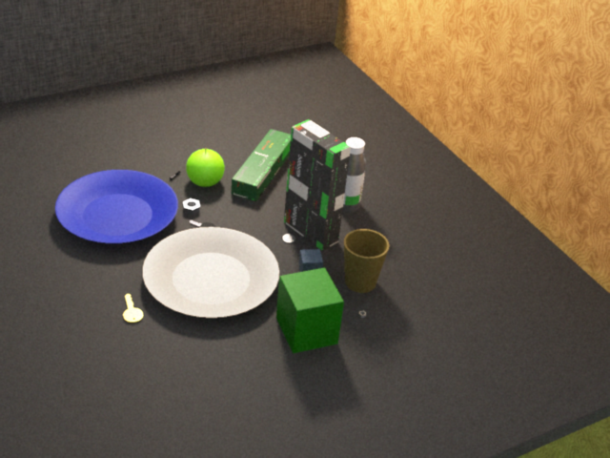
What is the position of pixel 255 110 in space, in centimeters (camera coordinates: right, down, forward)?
(-9.6, -23.3, 184.9)

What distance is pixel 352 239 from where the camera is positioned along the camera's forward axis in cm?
145.1

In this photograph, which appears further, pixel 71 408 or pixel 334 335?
pixel 334 335

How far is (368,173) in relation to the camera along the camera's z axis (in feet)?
5.61

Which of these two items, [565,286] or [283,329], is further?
[565,286]

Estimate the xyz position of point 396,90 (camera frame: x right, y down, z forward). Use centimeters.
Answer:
(18.8, -28.7, 195.0)

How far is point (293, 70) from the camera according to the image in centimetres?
198.4

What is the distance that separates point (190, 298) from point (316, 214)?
246mm

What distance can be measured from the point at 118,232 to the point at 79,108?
1.288 ft

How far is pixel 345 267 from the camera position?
4.746ft

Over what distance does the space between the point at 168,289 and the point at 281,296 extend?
18.3 centimetres

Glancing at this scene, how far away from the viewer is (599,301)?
1.49 meters

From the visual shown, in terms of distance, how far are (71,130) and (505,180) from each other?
80.2cm

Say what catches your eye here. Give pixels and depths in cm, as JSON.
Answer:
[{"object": "bottle", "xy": [355, 176], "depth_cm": 156.9}, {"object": "block", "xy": [310, 260], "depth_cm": 146.0}]

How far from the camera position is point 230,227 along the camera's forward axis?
1.56 meters

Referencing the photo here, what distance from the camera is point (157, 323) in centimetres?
137.1

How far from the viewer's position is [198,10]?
1.89 meters

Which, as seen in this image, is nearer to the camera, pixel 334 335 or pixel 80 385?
pixel 80 385
